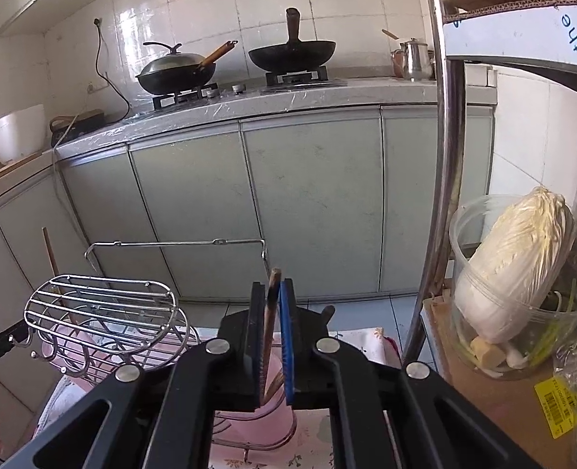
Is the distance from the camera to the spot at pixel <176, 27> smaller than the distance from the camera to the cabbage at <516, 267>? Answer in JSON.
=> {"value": false}
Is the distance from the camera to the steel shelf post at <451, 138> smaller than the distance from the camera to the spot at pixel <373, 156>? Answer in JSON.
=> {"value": true}
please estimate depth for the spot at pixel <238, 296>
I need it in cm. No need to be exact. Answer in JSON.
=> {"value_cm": 112}
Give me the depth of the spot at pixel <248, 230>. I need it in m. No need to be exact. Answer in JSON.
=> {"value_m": 0.94}
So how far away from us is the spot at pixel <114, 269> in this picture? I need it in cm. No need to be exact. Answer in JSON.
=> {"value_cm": 112}
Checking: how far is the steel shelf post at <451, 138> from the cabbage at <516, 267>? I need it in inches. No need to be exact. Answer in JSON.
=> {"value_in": 7}
